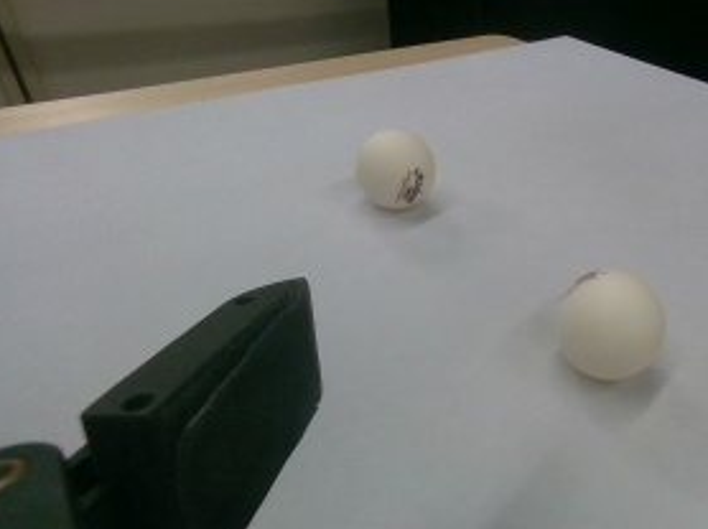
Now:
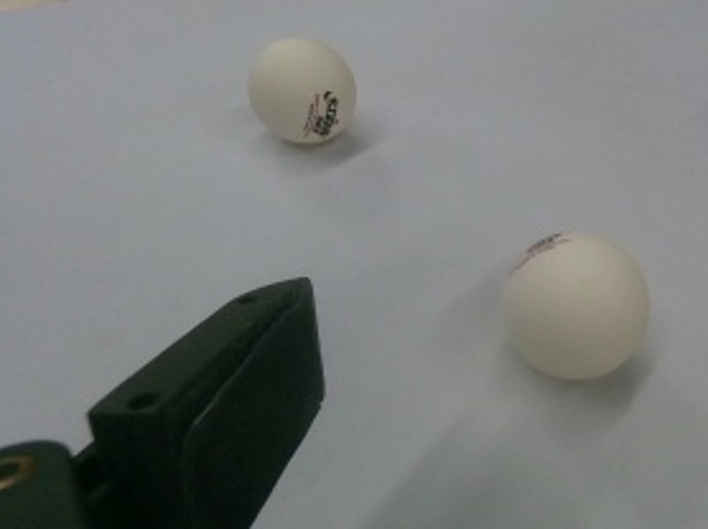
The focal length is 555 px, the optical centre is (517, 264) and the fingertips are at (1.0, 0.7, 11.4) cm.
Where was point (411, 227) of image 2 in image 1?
[479, 271]
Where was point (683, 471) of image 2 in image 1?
[696, 452]
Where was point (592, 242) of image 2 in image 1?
[623, 276]
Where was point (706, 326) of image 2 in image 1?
out of view
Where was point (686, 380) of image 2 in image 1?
[698, 386]
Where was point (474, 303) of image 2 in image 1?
[530, 327]
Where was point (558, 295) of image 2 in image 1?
[599, 311]
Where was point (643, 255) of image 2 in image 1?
[662, 297]
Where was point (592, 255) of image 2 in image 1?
[623, 285]
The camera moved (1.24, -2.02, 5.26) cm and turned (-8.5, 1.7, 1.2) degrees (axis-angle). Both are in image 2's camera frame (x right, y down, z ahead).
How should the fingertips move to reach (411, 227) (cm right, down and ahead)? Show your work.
Match in image 1: (479, 271)
Lens distortion: small
With the camera's turn undone = (479, 271) rotated by (8.5, -1.7, -1.2) degrees = (461, 189)
Disparity in x = 461 - 411 = 50 px
Pixels from centre = 461 - 517 = -56 px
Depth = (focal length · move right - pixels from centre · move ahead) / disparity = (555 · 1.24 - (-56) · 5.26) / 50 = (688.2 - (-294.56)) / 50 = 982.76 / 50 = 19.7 cm
Right of the camera = (x - centre x) · depth / focal length = (411 - 517) · 19.7 / 555 = -3.8 cm
Down from the camera = (y - centre y) · depth / focal length = (227 - 264) · 19.7 / 555 = -1.3 cm
From the fingertips = (right, down, depth) - fingertips = (-3.8, -1.3, 19.7) - (1.0, 0.7, 11.4) = (-4.8, -2.0, 8.3) cm
If I closed now, would that point be between the fingertips? no
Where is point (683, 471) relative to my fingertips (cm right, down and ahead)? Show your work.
Match in image 1: (696, 452)
Lens distortion: small
With the camera's turn undone = (696, 452) rotated by (8.5, -1.7, -1.2) degrees = (675, 359)
Disparity in y = 359 - 471 = -112 px
Pixels from centre = 359 - 264 = 95 px
Depth = (focal length · move down - pixels from centre · move ahead) / disparity = (555 · (-2.02) - 95 · 5.26) / (-112) = (-1121.1 - 499.7) / (-112) = -1620.8 / (-112) = 14.5 cm
Right of the camera = (x - centre x) · depth / focal length = (683 - 517) · 14.5 / 555 = 4.3 cm
Down from the camera = (y - centre y) · depth / focal length = (471 - 264) · 14.5 / 555 = 5.4 cm
From the fingertips = (right, down, depth) - fingertips = (4.3, 5.4, 14.5) - (1.0, 0.7, 11.4) = (3.3, 4.7, 3.1) cm
If I closed now, would that point be between the fingertips? no
